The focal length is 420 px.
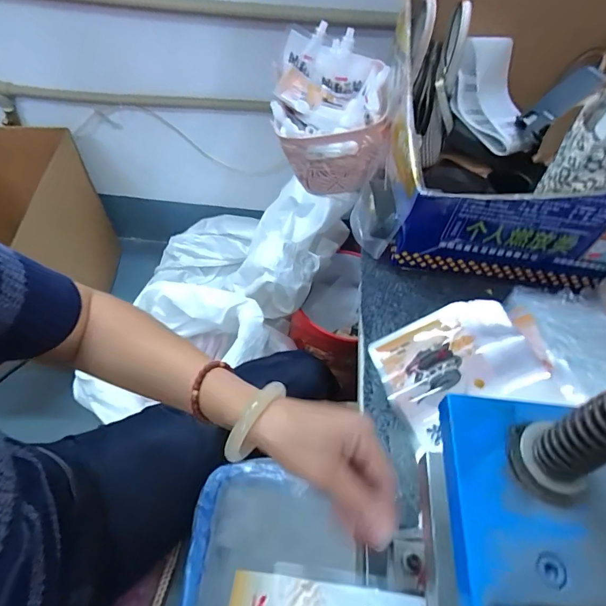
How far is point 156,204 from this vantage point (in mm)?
1294

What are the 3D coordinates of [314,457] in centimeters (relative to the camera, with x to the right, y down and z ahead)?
(0.9, 11.2, 30.9)

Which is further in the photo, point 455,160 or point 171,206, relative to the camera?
point 171,206

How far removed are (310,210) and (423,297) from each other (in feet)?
1.52

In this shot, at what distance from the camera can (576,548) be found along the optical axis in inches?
6.50

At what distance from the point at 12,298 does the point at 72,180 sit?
1022 mm

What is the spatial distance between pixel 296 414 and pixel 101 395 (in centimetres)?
61.2

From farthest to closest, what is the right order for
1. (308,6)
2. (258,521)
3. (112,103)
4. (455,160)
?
(112,103) > (308,6) > (455,160) > (258,521)

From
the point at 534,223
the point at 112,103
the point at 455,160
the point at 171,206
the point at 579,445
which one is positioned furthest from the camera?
the point at 171,206

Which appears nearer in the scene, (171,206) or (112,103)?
(112,103)

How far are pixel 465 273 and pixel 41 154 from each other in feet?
3.59

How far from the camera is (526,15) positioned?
0.69 metres

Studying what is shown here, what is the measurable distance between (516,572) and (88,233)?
1380 mm

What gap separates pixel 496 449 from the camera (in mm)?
187

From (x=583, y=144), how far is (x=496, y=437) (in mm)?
371

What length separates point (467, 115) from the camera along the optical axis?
27.25 inches

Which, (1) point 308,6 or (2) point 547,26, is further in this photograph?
(1) point 308,6

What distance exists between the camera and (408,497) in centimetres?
39.2

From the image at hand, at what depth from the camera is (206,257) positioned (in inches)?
50.75

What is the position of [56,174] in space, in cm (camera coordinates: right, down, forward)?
(-66.0, -34.5, 111.9)

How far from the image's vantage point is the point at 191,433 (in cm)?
56.5

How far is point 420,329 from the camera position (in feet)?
1.52

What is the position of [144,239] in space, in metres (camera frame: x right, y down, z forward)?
(-0.538, -0.217, 1.428)
